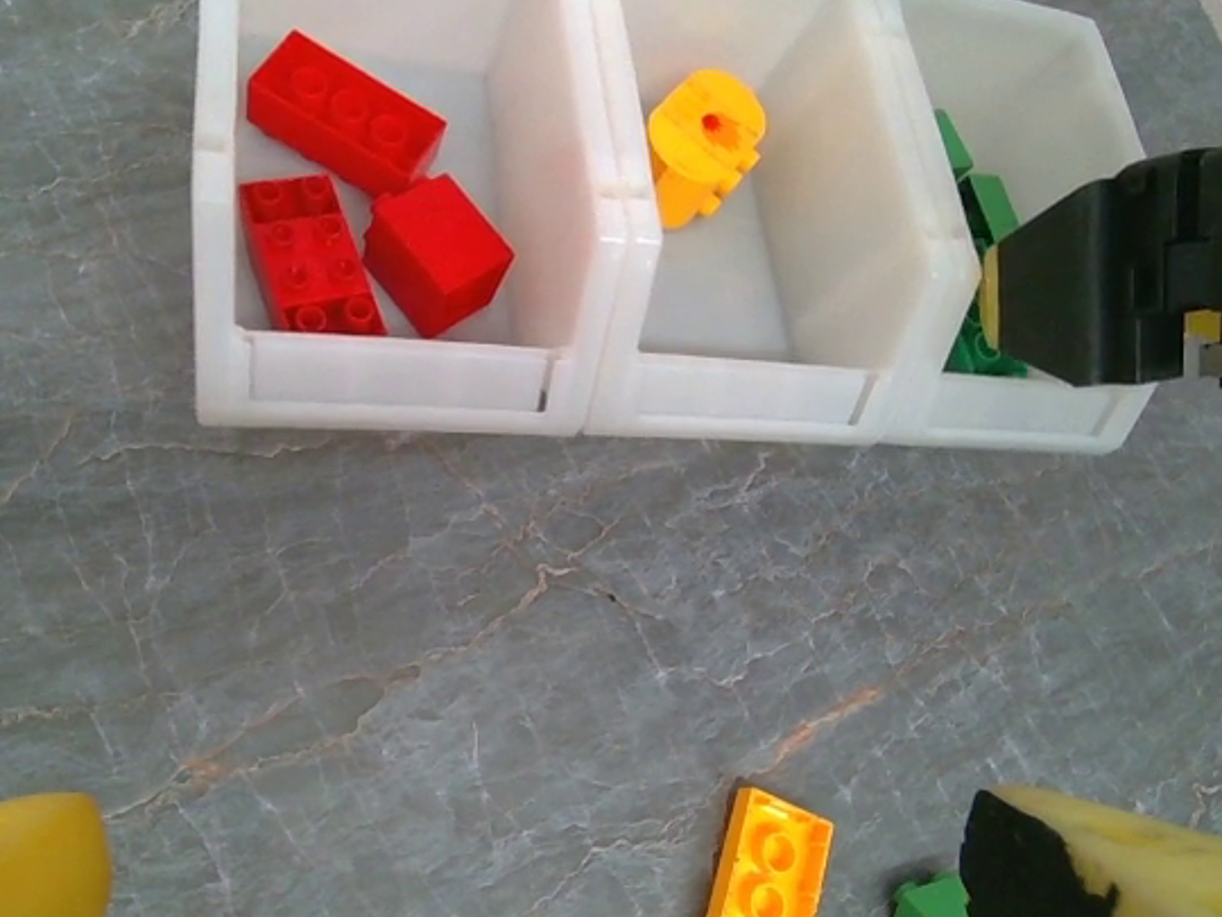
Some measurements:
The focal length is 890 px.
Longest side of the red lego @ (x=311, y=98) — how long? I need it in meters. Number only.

0.067

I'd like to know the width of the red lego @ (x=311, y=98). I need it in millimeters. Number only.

35

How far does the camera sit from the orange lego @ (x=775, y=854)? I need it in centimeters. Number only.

28.5

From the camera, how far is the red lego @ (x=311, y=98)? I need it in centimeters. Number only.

30.7

